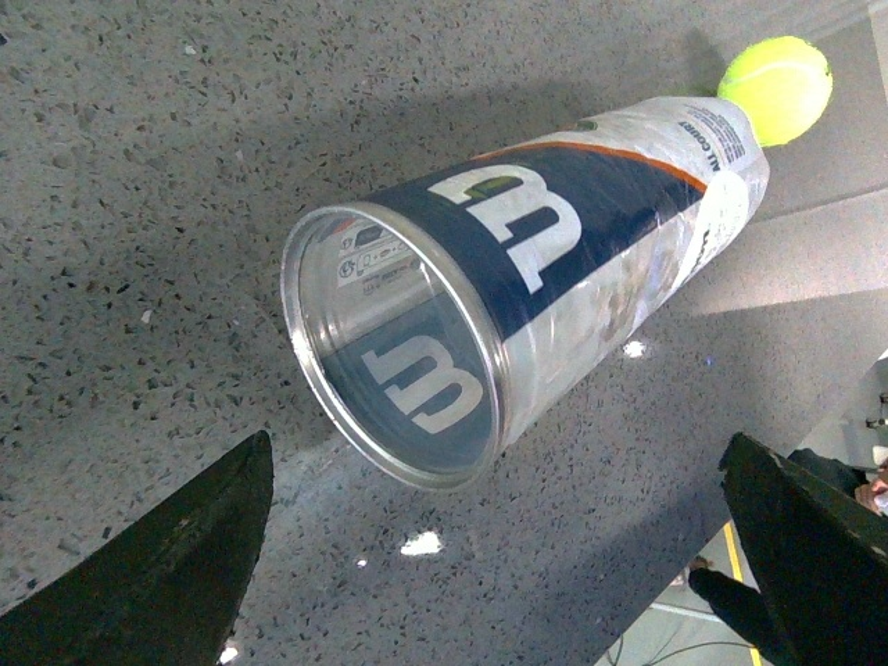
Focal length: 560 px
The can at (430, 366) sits 8.9cm from the gripper's fingertips.
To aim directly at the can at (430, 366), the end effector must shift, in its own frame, down.
